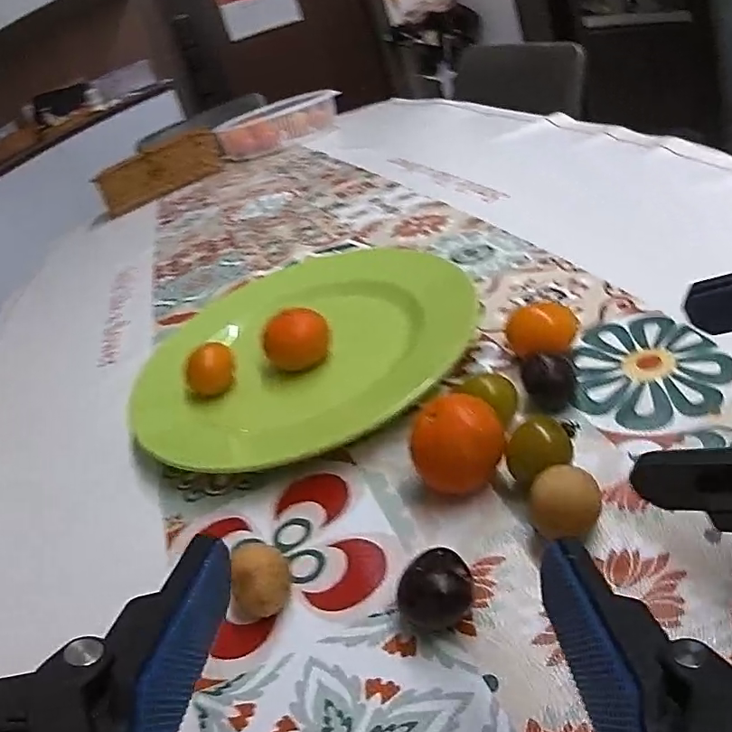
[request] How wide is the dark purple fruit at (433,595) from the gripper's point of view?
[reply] about 2.6 centimeters
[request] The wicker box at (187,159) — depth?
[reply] about 96.0 centimeters
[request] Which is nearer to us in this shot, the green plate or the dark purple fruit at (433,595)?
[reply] the dark purple fruit
